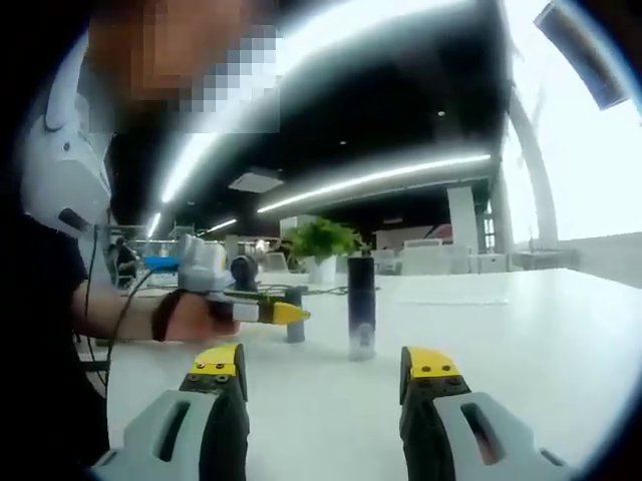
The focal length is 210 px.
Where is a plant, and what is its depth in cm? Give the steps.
Pixel: (319, 239)
Edge pixels: (315, 219), (330, 255)
Size in the image = √((330 − 315)² + (255 − 219)²) = 39 px
True size ≈ 17.8 cm
Depth = focal length × true size ÷ size in the image = 210 × 17.8 ÷ 39 = 95.8 cm
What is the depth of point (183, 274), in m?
0.229
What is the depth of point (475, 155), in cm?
290.6
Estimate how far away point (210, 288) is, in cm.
23.9
